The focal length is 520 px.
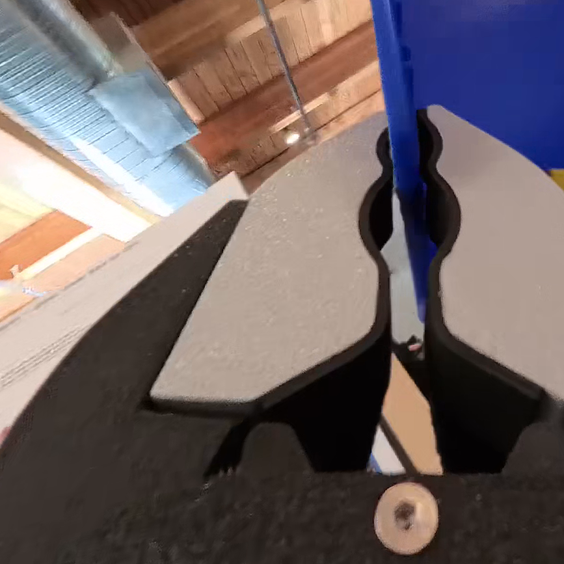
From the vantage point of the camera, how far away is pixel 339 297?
79 millimetres

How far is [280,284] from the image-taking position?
0.083 meters

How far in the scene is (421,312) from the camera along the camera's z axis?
0.132 m

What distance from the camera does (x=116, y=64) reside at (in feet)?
7.803

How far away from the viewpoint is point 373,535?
0.055 m

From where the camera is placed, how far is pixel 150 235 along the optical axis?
587mm

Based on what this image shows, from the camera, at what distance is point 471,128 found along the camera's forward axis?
0.341 feet

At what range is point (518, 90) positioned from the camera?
7.63 inches

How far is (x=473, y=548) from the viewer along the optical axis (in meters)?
0.051
